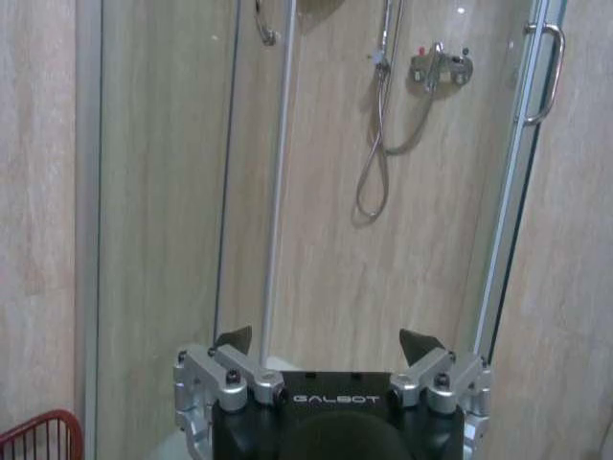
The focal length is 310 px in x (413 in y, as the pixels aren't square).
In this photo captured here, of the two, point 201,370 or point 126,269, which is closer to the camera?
point 201,370

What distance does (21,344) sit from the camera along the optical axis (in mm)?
624

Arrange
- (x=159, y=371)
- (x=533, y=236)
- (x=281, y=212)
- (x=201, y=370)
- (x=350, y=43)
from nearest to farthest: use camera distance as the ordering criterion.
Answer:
(x=201, y=370)
(x=159, y=371)
(x=533, y=236)
(x=350, y=43)
(x=281, y=212)

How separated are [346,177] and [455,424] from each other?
1140 mm

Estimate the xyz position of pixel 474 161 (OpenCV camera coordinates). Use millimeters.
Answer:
(559, -188, 1058)

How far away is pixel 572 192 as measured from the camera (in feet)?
3.127

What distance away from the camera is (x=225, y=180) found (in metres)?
1.044

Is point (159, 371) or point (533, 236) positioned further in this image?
point (533, 236)

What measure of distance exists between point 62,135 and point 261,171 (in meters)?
0.649

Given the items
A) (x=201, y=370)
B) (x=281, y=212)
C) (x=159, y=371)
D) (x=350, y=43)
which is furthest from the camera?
(x=281, y=212)

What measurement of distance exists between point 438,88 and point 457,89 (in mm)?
62

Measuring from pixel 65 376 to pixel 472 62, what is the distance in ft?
4.401

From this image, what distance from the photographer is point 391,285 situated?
1.179m

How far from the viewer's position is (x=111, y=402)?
76.1 centimetres

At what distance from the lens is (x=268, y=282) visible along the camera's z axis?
1.350m

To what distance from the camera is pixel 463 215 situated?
3.532ft

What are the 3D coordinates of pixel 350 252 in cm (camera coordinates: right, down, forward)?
(15.7, 5.2, 123.9)

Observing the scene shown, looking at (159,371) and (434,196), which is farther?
(434,196)

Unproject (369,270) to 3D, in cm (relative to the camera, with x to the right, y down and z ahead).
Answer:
(22.8, 10.4, 121.1)

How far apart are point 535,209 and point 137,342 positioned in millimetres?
1225

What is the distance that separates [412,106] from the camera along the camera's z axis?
1130mm

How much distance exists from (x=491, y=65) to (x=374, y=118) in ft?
1.323

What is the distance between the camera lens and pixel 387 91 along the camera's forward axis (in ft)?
3.818
